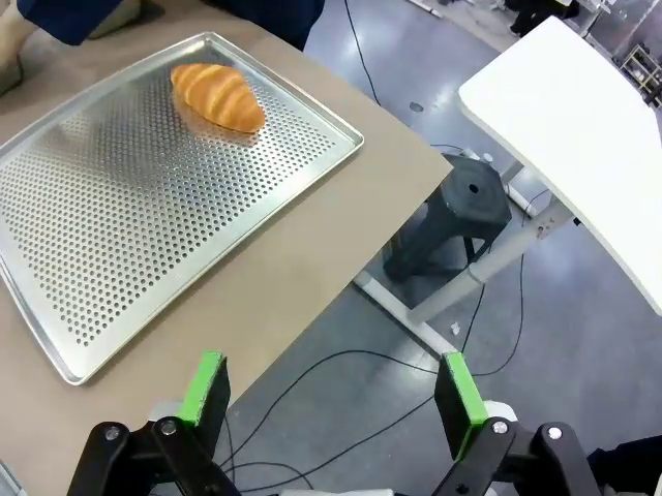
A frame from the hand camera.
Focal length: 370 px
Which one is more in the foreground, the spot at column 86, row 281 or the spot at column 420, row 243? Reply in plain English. That's the spot at column 86, row 281.
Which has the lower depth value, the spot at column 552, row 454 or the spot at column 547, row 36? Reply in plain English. Should be the spot at column 552, row 454.
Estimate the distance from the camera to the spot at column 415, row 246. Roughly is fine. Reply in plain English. 50 inches.
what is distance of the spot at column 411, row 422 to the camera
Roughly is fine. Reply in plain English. 47 inches.
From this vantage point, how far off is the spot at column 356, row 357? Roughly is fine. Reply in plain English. Approximately 49 inches.
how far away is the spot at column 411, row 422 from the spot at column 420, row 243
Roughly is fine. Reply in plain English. Estimated: 25 inches.
